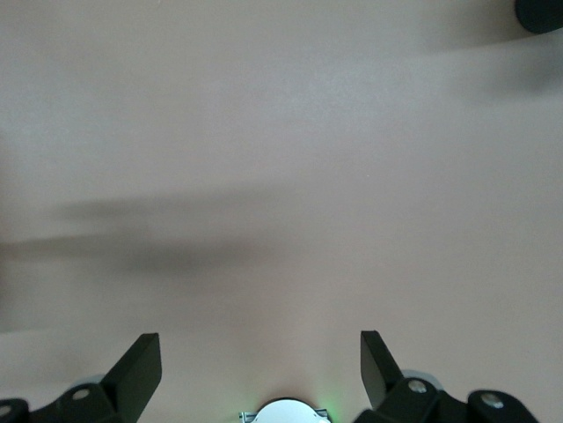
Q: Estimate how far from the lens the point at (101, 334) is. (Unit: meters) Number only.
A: 0.688
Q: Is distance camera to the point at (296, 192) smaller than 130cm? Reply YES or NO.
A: YES
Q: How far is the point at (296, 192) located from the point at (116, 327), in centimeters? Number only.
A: 45.5
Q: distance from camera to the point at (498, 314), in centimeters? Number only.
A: 67.8
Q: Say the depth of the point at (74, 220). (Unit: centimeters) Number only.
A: 63.4
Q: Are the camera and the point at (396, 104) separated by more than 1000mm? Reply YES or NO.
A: NO
